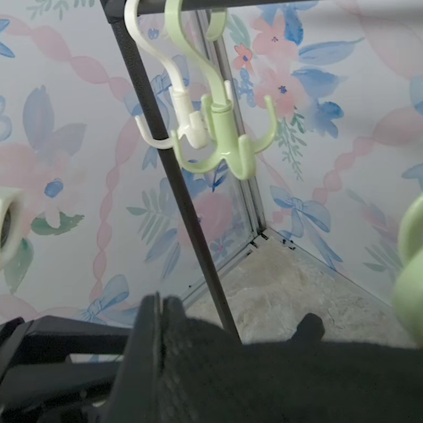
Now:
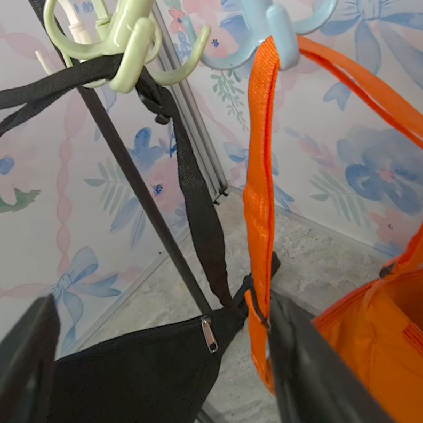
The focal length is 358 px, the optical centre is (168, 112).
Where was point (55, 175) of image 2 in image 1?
[100, 201]
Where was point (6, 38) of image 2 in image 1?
[71, 61]
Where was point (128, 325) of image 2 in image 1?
hidden
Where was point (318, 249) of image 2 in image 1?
[366, 323]
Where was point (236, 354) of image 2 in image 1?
out of view
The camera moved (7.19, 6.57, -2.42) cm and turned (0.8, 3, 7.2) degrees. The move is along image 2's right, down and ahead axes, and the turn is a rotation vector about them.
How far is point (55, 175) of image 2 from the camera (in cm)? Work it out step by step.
Same point in image 1: (100, 201)
Lens distortion: small, but non-square pixels can throw off triangulation
Depth by eye ≈ 64.6 cm
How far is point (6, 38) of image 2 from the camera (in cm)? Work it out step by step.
Same point in image 1: (71, 61)
Lens distortion: small, but non-square pixels can throw off triangulation
Depth by eye ≈ 57.2 cm
